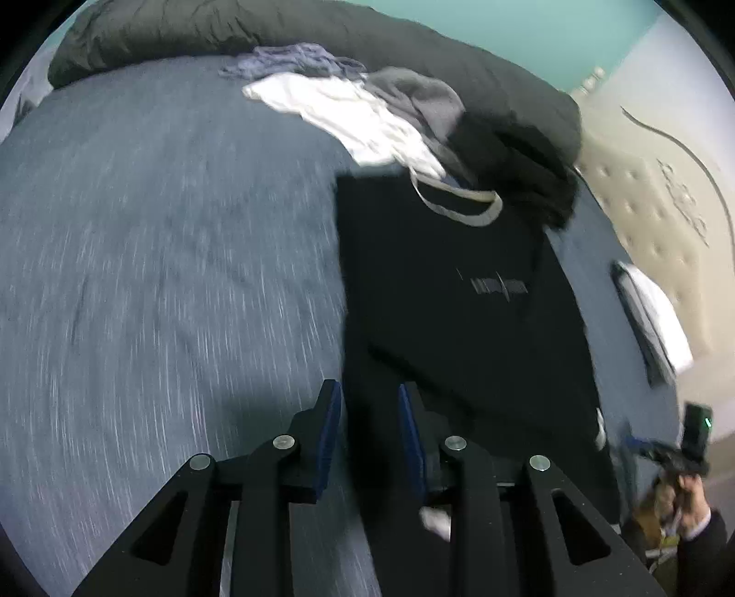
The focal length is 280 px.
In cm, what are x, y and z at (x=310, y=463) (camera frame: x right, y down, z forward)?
(-1.7, 4.4, 7.1)

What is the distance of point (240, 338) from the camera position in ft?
0.642

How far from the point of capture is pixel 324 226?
27.5 cm

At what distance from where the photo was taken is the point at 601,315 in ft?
1.637

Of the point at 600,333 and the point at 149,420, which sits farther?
the point at 600,333

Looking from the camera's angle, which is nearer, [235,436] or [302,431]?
[302,431]

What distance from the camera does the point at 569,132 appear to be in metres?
0.705

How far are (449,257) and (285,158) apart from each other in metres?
0.233

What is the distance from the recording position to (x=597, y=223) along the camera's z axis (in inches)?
29.53

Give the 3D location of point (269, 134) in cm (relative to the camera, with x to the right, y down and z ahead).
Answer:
(-13.4, -23.5, 30.8)

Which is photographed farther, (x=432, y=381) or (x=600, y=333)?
(x=600, y=333)

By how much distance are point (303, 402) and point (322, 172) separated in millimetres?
260

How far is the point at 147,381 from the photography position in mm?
151

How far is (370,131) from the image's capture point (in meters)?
0.377

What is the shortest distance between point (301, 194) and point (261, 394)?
210 millimetres

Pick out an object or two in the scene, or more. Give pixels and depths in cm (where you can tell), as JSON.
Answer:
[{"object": "dark rolled duvet", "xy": [275, 32]}, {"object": "grey garment", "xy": [423, 101], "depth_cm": 41.3}, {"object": "black garment", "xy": [519, 183], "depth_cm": 39.9}]

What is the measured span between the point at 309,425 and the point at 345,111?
0.457 meters

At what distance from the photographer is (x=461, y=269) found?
1.038 ft
